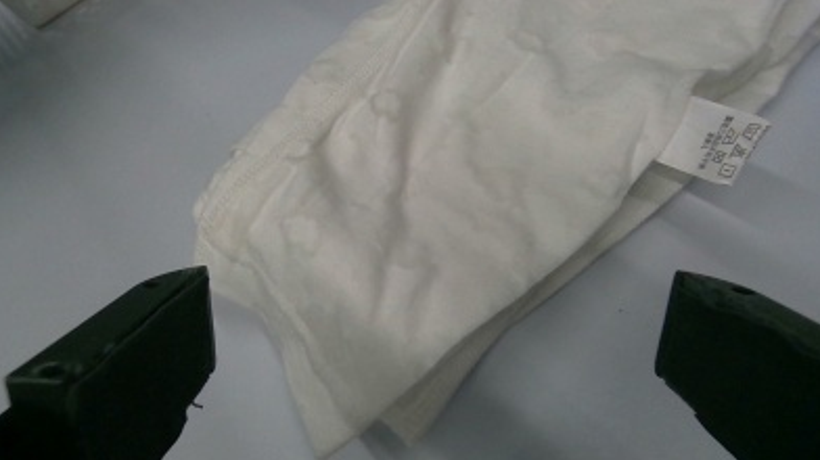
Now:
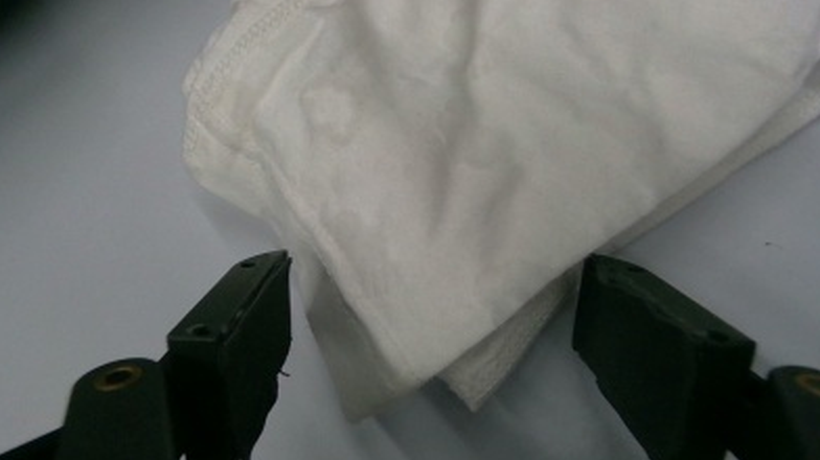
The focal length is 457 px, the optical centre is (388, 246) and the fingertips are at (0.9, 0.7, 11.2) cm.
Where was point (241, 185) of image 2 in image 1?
[238, 286]
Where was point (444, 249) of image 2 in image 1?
[381, 328]
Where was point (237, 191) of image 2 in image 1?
[234, 291]
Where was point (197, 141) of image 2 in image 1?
[205, 254]
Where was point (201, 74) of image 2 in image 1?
[208, 206]
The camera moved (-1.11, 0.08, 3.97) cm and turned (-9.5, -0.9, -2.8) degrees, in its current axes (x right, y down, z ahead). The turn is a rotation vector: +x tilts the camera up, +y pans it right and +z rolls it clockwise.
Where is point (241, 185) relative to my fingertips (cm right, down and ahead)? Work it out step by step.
Match in image 1: (238, 286)
Lens distortion: small
With the camera's turn undone = (238, 286) rotated by (9.5, 0.9, 2.8) degrees = (246, 203)
Shift in y = 203 - 185 = 18 px
Pixels from centre = 203 - 246 = -43 px
Depth = (focal length · move down - pixels from centre · move ahead) / shift = (457 · 0.08 - (-43) · 3.97) / 18 = (36.56 - (-170.71)) / 18 = 207.27 / 18 = 11.5 cm
Right of the camera = (x - centre x) · depth / focal length = (241 - 388) · 11.5 / 457 = -3.7 cm
Down from the camera = (y - centre y) · depth / focal length = (185 - 246) · 11.5 / 457 = -1.5 cm
From the fingertips = (right, down, depth) - fingertips = (-3.7, -1.5, 11.5) - (0.9, 0.7, 11.2) = (-4.6, -2.2, 0.3) cm
Between the fingers? no
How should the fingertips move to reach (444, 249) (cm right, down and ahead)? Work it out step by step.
Match in image 1: (381, 328)
Lens distortion: small
With the camera's turn undone = (381, 328) rotated by (9.5, 0.9, 2.8) degrees = (386, 251)
Shift in x = 386 - 444 = -58 px
Pixels from centre = 386 - 388 = -2 px
Depth = (focal length · move right - pixels from centre · move ahead) / shift = (457 · (-1.11) - (-2) · 3.97) / (-58) = (-507.27 - (-7.94)) / (-58) = -499.33 / (-58) = 8.6 cm
Right of the camera = (x - centre x) · depth / focal length = (444 - 388) · 8.6 / 457 = 1.1 cm
Down from the camera = (y - centre y) · depth / focal length = (249 - 246) · 8.6 / 457 = 0.1 cm
From the fingertips = (right, down, depth) - fingertips = (1.1, 0.1, 8.6) - (0.9, 0.7, 11.2) = (0.2, -0.6, -2.6) cm
Between the fingers? maybe
